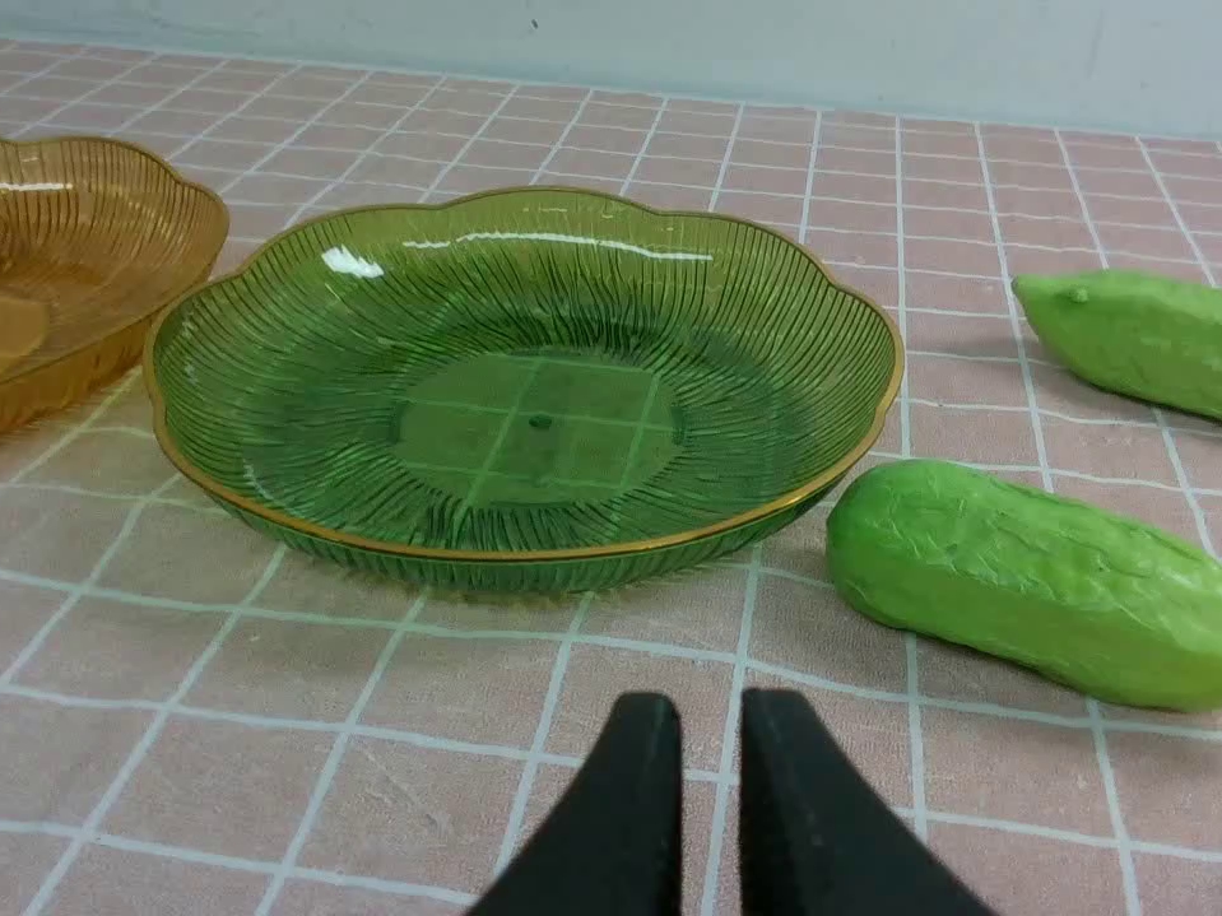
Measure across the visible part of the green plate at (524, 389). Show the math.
Physical size ≈ 22.6 cm
Edges: (150, 389), (896, 389)
Apparent size = 896 - 150 = 746 px
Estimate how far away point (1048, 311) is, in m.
0.444
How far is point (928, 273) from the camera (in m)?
0.536
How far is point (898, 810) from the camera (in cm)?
28.2
